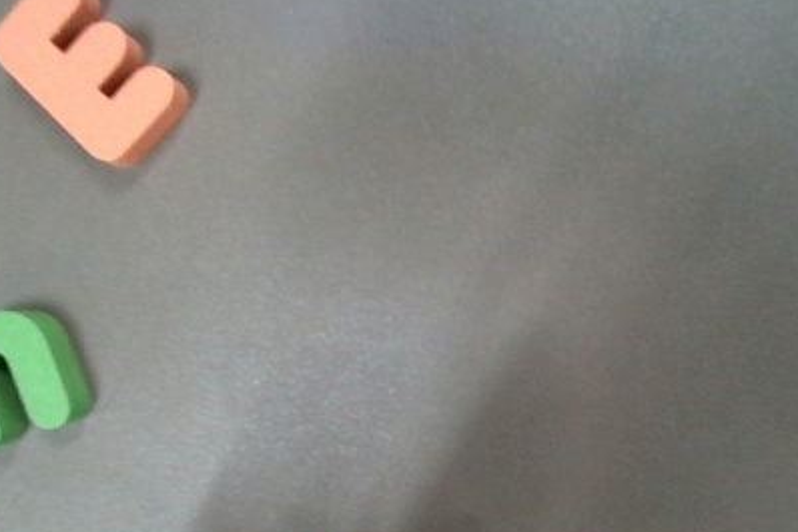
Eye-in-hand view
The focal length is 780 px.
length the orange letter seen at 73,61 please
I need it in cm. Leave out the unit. 3.3
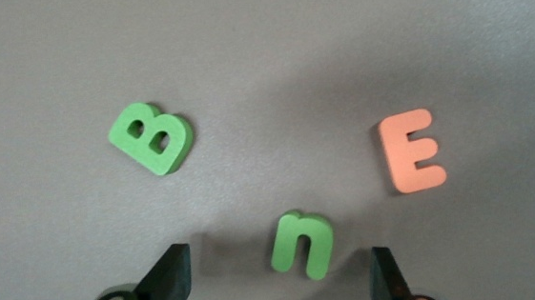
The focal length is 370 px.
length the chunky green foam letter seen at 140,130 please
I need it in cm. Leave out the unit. 3.3
